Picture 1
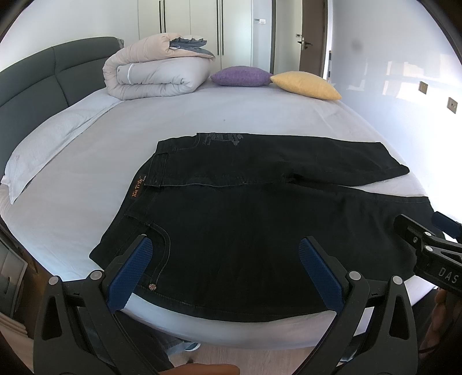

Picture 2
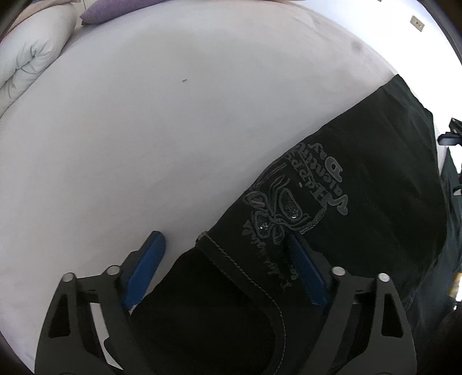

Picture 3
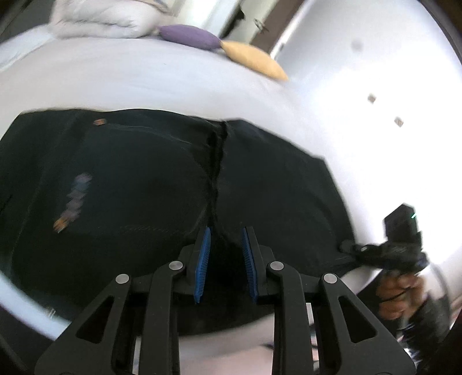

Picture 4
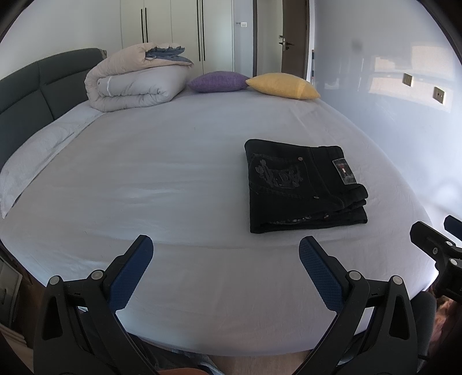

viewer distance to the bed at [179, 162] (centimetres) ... 63.2
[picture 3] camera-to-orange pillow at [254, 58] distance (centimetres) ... 85.3
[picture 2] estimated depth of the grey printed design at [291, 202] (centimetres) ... 11.8
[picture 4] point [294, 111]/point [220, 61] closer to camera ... point [294, 111]
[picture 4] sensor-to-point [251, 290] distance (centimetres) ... 31.3
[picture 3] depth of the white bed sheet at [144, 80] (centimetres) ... 33.5
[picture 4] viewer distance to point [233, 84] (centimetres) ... 121.4
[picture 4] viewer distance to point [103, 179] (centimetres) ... 57.7
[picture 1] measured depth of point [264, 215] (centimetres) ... 25.8
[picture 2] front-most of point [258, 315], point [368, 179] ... point [258, 315]
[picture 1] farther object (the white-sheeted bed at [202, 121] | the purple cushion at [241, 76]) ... purple cushion
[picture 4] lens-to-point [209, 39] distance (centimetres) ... 223.5
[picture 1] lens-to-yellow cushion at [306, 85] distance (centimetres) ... 80.3
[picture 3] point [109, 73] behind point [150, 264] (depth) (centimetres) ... 17.8
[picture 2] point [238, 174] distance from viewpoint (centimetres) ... 12.4
